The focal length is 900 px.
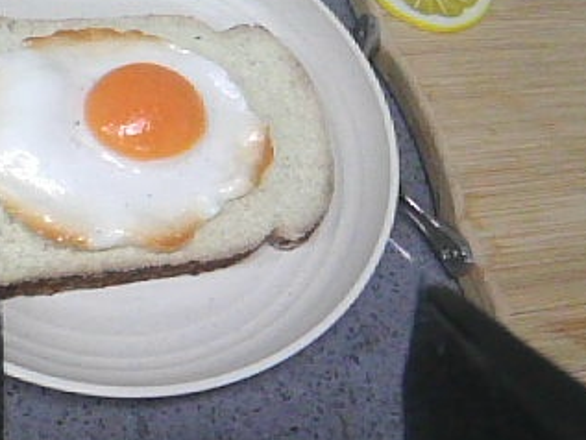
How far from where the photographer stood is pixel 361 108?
1.128 ft

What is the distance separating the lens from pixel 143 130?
0.30 meters

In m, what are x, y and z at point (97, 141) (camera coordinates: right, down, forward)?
(-0.065, -0.026, 0.296)

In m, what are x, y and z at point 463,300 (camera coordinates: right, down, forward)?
(0.020, 0.009, 0.110)

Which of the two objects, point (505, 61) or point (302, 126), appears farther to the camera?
point (505, 61)

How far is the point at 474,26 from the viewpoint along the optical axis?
15.48 inches

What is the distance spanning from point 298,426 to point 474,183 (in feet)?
0.38

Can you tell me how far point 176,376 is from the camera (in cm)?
27.9

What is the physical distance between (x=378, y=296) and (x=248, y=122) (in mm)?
77

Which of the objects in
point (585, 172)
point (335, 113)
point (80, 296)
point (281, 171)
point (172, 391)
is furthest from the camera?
point (585, 172)

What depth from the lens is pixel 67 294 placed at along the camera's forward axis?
291 millimetres

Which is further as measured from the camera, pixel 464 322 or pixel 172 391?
pixel 172 391

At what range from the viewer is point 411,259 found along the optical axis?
343mm

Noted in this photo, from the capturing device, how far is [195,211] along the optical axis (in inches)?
11.80

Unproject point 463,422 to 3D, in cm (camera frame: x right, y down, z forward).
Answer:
(1.8, 2.1, 10.0)

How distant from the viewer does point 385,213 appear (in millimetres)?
318

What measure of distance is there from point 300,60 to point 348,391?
5.02 inches

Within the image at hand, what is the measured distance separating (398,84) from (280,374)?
5.29 inches

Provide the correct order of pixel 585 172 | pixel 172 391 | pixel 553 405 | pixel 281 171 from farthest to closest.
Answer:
pixel 585 172, pixel 281 171, pixel 172 391, pixel 553 405

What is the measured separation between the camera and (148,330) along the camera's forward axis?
29.3cm

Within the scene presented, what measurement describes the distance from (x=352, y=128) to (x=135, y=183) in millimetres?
91

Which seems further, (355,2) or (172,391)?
(355,2)

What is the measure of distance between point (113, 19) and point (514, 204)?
0.543 feet
